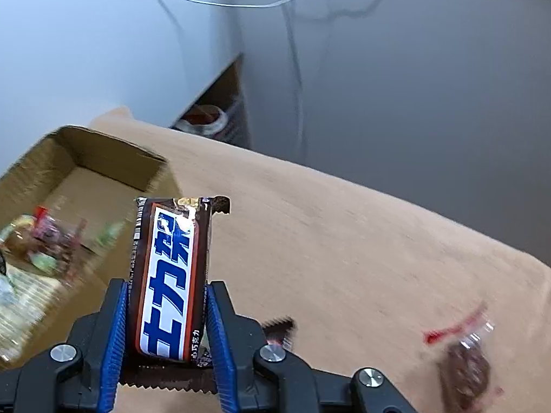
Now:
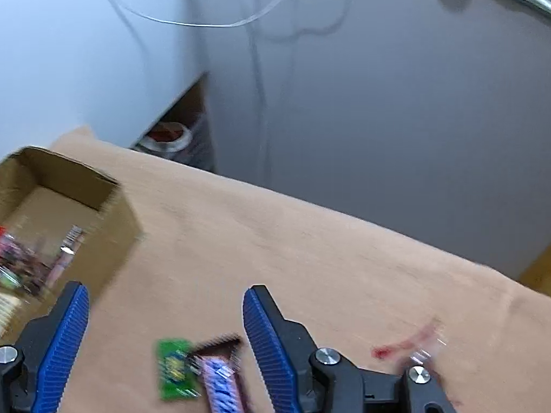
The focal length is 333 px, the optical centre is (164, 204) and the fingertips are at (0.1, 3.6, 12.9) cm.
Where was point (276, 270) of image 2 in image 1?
[324, 249]
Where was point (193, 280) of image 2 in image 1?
[241, 261]
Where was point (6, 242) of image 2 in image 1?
[45, 224]
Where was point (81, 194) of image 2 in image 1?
[123, 173]
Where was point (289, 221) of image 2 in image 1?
[334, 200]
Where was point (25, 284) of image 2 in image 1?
[65, 267]
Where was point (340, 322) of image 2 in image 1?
[388, 305]
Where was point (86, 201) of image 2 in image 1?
[128, 180]
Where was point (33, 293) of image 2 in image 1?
[74, 275]
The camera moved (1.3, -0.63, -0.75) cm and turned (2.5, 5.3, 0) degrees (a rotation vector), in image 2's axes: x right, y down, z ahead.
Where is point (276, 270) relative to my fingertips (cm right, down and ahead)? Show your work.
In image 1: (324, 249)
Lens distortion: too large to triangulate
Depth by eye ≈ 25.5 cm
Right of the camera ≈ 9.1 cm
Down from the camera ≈ 5.3 cm
Offset = (right, down, depth) - fingertips = (9.1, 5.3, 25.5) - (0.1, 3.6, 12.9) = (9.0, 1.7, 12.6) cm
Between the fingers? no
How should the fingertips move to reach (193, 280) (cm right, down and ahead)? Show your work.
In image 1: (241, 261)
Lens distortion: too large to triangulate
Depth by eye ≈ 26.7 cm
Right of the camera = (x - centre x) × depth / focal length = (193 - 164) × 26.7 / 333 = 2.3 cm
Down from the camera = (y - centre y) × depth / focal length = (280 - 204) × 26.7 / 333 = 6.1 cm
Offset = (right, down, depth) - fingertips = (2.3, 6.1, 26.7) - (0.1, 3.6, 12.9) = (2.2, 2.5, 13.8) cm
Between the fingers? no
